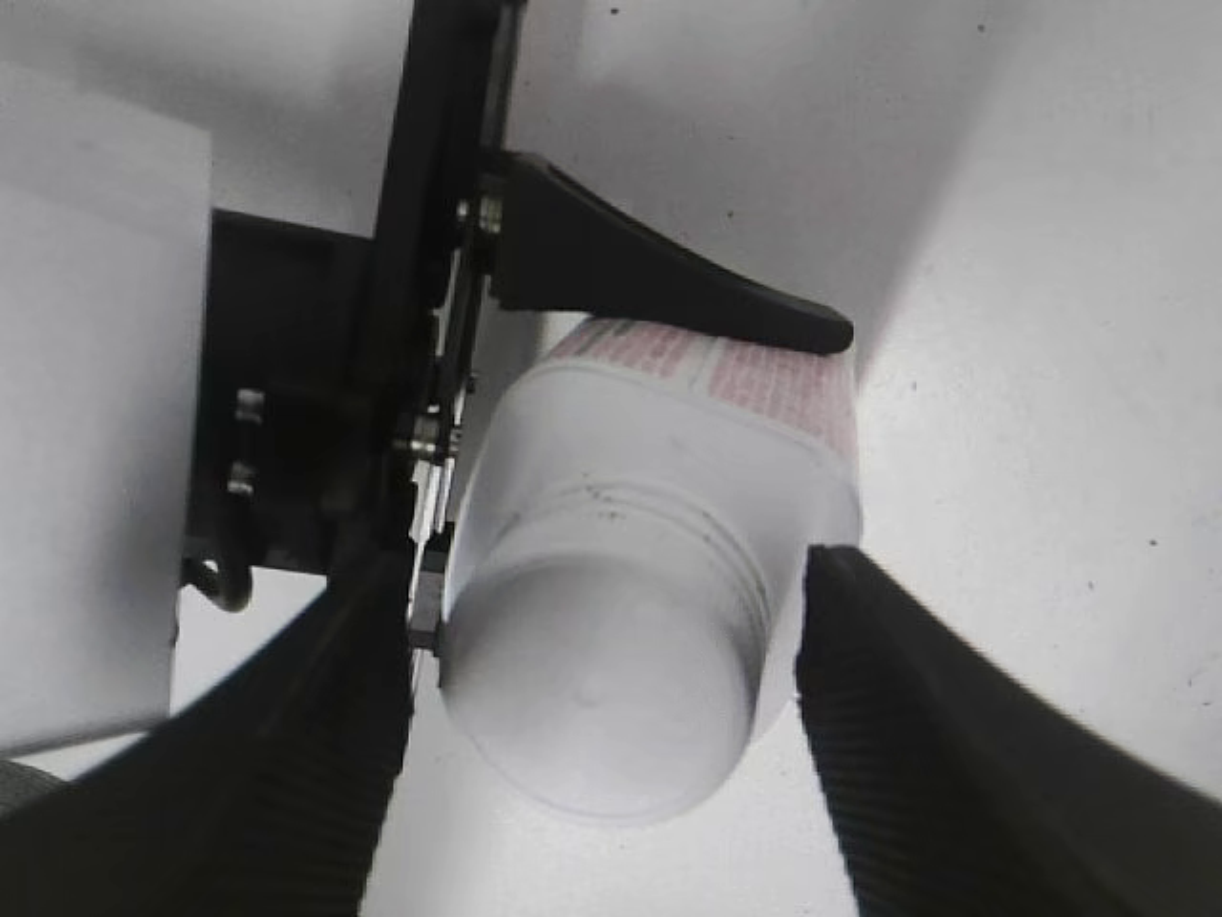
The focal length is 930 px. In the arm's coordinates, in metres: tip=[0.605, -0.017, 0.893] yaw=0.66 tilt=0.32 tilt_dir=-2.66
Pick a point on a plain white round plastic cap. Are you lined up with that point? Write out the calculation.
Plain white round plastic cap: pixel (600, 688)
Going straight down, the gripper lands at: (606, 619)
Error right in the picture ≈ 0.002 m
Error up in the picture ≈ -0.003 m
Picture right, in the arm's axes = (cos(yaw), sin(yaw)) = (cos(0.66), sin(0.66)) = (0.790, 0.613)
Picture up, in the arm's axes = (-sin(yaw), cos(yaw)) = (-0.613, 0.790)
Move = error right × picture right + error up × picture up = 0.002 × (0.790, 0.613) + (-0.003) × (-0.613, 0.790) = (0.003, -0.001) m
New position = tip + move = (0.605, -0.017) + (0.003, -0.001) = (0.608, -0.018) m
Length of the move = √(0.003² + (-0.001)²) = 0.003 m
Lined up (within 0.02 m)? 0.003 < 0.02, so yes
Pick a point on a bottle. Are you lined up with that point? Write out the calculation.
Bottle: pixel (659, 476)
Going straight down, the gripper lands at: (606, 619)
Error right in the picture ≈ 0.003 m
Error up in the picture ≈ 0.015 m
Picture right, in the arm's axes = (cos(yaw), sin(yaw)) = (cos(0.66), sin(0.66)) = (0.790, 0.613)
Picture up, in the arm's axes = (-sin(yaw), cos(yaw)) = (-0.613, 0.790)
Move = error right × picture right + error up × picture up = 0.003 × (0.790, 0.613) + 0.015 × (-0.613, 0.790) = (-0.007, 0.014) m
New position = tip + move = (0.605, -0.017) + (-0.007, 0.014) = (0.598, -0.003) m
Length of the move = √((-0.007)² + 0.014²) = 0.016 m
Lined up (within 0.02 m)? 0.016 < 0.02, so yes
